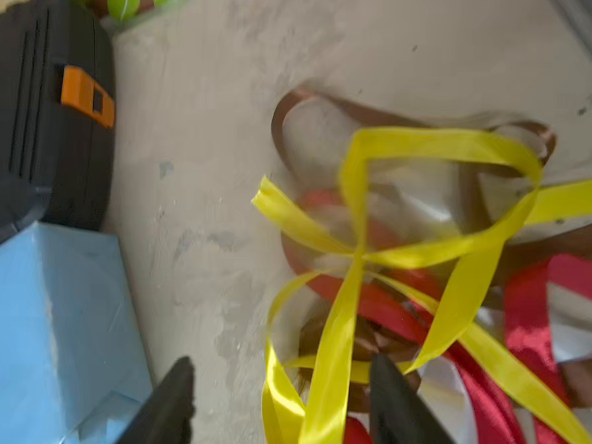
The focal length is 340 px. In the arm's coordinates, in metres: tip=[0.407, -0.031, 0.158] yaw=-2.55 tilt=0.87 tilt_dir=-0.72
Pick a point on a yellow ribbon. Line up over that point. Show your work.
Yellow ribbon: at (440, 145)
Spot straight below the gripper: (331, 352)
Error right in the picture ≈ 0.075 m
Error up in the picture ≈ 0.121 m
Picture right, in the arm's axes = (cos(yaw), sin(yaw)) = (cos(-2.55), sin(-2.55)) = (-0.830, -0.558)
Picture up, in the arm's axes = (-sin(yaw), cos(yaw)) = (0.558, -0.830)
Move = error right × picture right + error up × picture up = 0.075 × (-0.830, -0.558) + 0.121 × (0.558, -0.830) = (0.005, -0.142) m
New position = tip + move = (0.407, -0.031) + (0.005, -0.142) = (0.412, -0.173) m
Distance to move = √(0.005² + (-0.142)²) = 0.142 m
Lined up already (within 0.02 m)? 0.142 ≥ 0.02, so no
